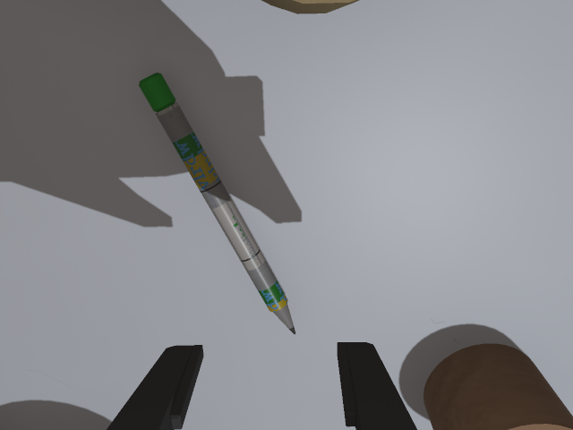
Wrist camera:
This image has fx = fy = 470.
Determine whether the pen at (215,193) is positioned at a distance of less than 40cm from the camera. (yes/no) Yes.
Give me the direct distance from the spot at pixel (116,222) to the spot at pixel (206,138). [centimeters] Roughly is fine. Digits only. 5
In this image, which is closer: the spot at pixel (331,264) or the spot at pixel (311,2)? spot at pixel (311,2)
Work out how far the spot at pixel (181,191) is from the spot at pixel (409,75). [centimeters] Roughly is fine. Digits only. 9
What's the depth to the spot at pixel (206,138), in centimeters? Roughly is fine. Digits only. 17
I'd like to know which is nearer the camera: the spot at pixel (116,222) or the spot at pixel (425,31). spot at pixel (425,31)
